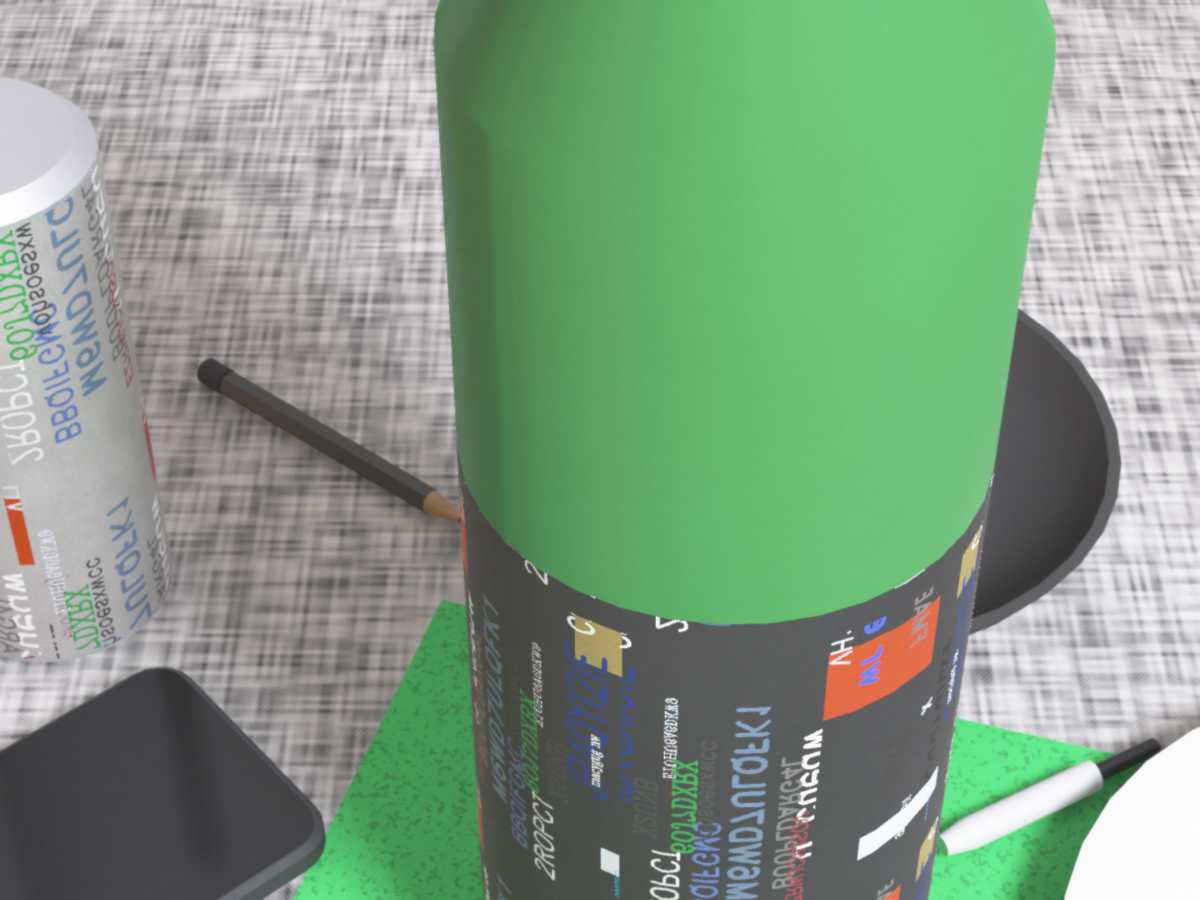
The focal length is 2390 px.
Based on this photo, what's the distance between the pencil at pixel (325,440) and the plug at pixel (1039,800) in centimeters?
Answer: 20.4
From where this photo was taken, how far away is the pencil at pixel (325,440) in centimeters?
Answer: 60.9
What's the depth of the plug at pixel (1039,800) in this frame in centimeters?
Answer: 52.2
What depth does the camera see the spot at (88,406) at in centimeters?
Answer: 51.4
Camera distance of the spot at (473,810) in centimeters?
Answer: 52.9
how about the spot at (630,818), is it farther than 20 centimeters from the camera
Return a boolean.
Answer: true
How far from the camera would you say the spot at (332,602) is in centimeters?
Answer: 57.6
From the camera, how far is the spot at (122,375) in centimeters?
Answer: 52.2
